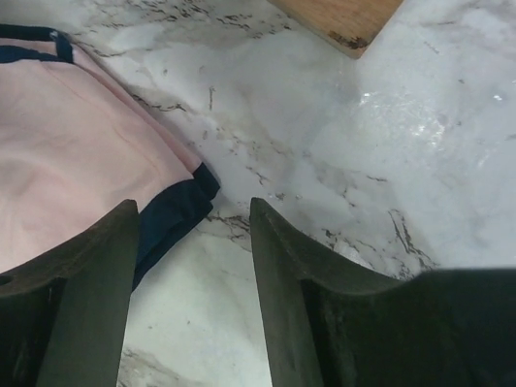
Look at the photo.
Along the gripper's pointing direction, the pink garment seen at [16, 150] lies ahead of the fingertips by 5 centimetres.
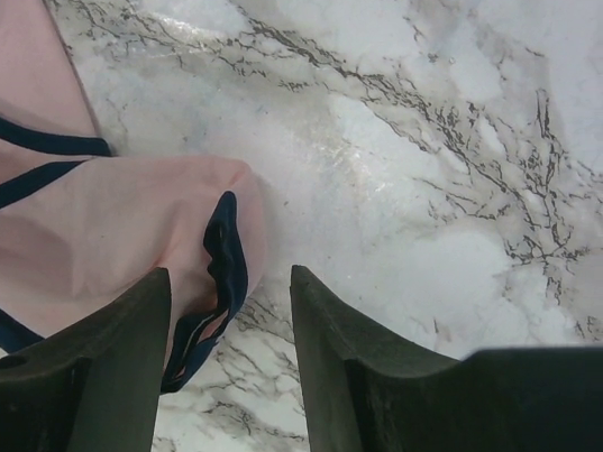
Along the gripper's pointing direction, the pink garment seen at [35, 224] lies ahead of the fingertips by 4 centimetres.
